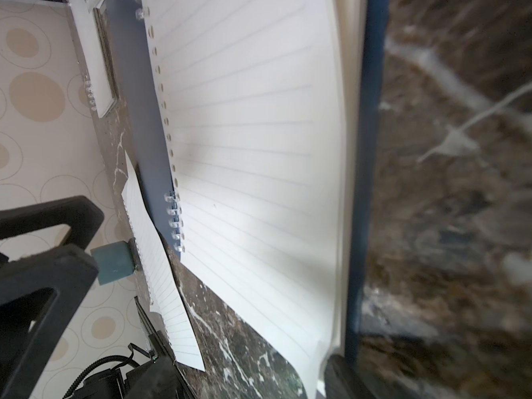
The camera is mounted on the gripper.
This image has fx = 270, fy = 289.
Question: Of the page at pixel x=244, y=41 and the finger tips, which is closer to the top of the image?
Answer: The page at pixel x=244, y=41.

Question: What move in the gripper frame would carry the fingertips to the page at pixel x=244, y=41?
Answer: 0.3 cm left / 9.8 cm up / 4.9 cm forward.

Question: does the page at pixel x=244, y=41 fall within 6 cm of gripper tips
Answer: No.

